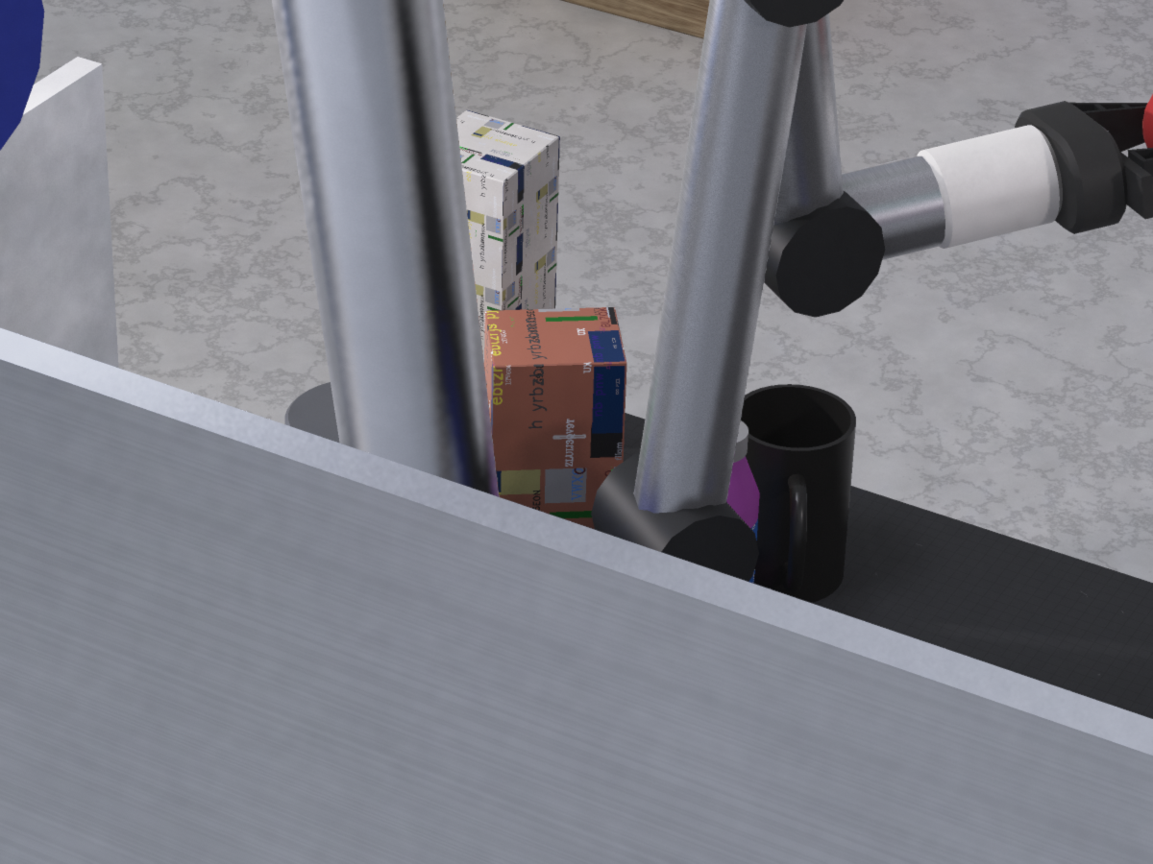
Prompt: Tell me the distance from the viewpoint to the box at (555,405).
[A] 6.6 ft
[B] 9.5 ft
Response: A

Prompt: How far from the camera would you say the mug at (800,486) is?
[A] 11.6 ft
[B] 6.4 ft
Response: B

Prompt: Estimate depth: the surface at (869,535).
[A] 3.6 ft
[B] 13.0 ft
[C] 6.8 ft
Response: C

